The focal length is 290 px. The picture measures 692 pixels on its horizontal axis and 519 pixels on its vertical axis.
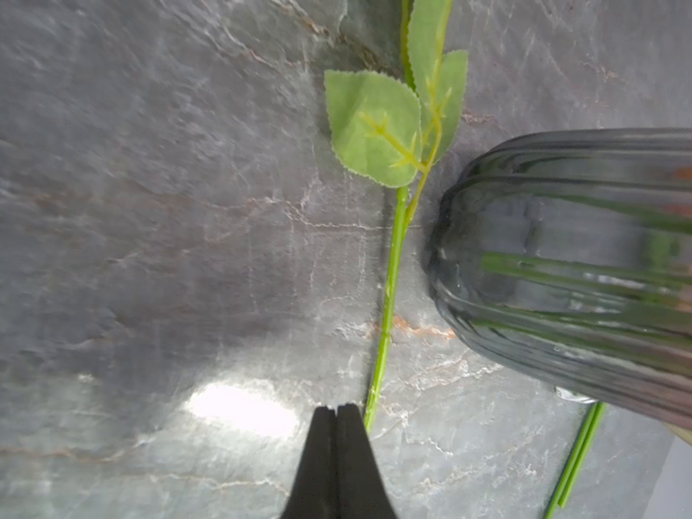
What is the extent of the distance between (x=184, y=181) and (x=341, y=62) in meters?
0.072

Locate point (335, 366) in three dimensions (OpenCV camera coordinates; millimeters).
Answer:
(-5, 46, 133)

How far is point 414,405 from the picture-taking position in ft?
0.543

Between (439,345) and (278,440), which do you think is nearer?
(278,440)

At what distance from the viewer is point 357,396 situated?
0.471 ft

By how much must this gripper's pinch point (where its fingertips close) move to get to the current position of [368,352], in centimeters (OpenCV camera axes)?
(1.6, -0.7, 4.6)

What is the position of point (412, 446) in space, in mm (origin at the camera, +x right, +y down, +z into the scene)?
(38, 101, 171)

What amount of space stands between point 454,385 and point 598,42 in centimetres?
22.4

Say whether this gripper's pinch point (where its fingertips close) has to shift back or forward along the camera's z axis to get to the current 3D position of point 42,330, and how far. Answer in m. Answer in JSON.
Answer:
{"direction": "back", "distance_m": 0.017}

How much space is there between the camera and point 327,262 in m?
0.122

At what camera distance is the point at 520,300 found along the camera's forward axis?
11.4 centimetres

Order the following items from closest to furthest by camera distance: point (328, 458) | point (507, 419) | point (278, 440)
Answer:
point (328, 458)
point (278, 440)
point (507, 419)

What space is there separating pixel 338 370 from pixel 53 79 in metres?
0.134

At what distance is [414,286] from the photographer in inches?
5.90

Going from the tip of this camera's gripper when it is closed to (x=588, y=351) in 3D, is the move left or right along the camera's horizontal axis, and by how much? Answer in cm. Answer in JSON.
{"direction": "right", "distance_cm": 8.6}

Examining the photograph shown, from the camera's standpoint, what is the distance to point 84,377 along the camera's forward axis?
86 mm

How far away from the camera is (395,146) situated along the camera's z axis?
0.357ft

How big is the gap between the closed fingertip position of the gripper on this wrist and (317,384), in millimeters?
35

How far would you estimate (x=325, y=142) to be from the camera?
4.43 inches

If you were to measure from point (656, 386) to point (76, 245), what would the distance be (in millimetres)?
176

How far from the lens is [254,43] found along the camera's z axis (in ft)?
0.308

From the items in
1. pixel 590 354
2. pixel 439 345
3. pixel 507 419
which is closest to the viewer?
pixel 590 354

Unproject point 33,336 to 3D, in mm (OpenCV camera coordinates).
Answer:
(-89, 21, 78)

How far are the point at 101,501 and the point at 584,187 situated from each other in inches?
7.44

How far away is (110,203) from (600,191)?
0.151 metres

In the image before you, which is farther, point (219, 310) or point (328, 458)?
point (219, 310)

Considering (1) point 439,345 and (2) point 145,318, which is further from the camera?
(1) point 439,345
